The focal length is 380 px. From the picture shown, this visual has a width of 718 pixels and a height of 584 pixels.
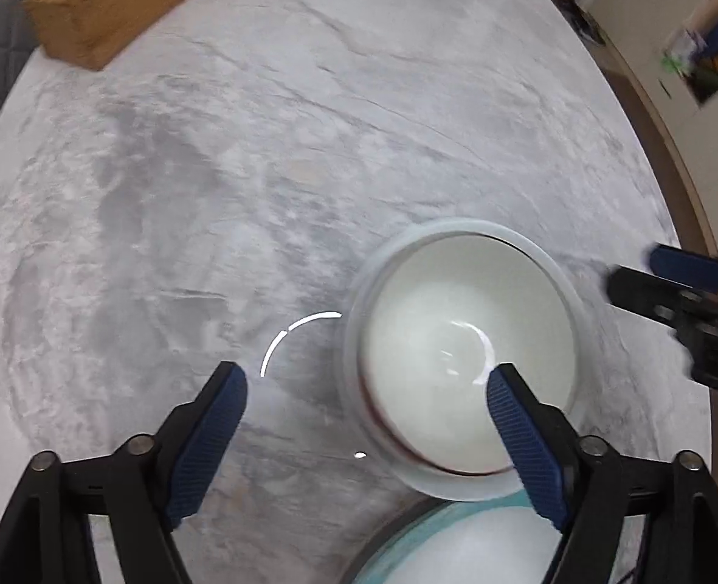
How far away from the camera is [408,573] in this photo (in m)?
0.194

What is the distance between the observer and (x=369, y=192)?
270 millimetres

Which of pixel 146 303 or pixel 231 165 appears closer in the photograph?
pixel 146 303

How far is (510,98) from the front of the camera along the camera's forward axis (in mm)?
338

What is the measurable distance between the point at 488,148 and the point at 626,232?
0.583 feet

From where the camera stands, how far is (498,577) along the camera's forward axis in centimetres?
20.2

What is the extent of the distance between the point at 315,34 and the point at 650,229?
0.424 m

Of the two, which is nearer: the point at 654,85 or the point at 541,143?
the point at 541,143

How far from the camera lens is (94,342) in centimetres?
20.4

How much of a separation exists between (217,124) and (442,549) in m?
0.350

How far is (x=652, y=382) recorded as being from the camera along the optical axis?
0.274m

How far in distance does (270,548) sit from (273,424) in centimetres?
8.4

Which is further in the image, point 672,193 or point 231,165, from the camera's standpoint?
point 672,193

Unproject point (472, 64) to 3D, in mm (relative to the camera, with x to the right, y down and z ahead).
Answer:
(123, -245, 343)

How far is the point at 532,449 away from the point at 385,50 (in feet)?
1.224

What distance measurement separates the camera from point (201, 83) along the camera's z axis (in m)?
0.274

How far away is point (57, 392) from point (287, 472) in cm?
16.6

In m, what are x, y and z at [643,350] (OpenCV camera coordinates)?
(0.270, 0.060, 0.282)

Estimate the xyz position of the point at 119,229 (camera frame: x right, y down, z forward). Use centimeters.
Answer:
(-17.1, -4.2, 22.7)

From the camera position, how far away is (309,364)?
0.750ft

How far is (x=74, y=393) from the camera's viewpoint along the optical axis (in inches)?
7.52

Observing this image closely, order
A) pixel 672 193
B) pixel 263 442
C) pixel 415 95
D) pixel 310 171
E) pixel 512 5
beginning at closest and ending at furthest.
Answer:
pixel 263 442 → pixel 310 171 → pixel 415 95 → pixel 512 5 → pixel 672 193

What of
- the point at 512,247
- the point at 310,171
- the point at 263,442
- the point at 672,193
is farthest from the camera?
the point at 672,193
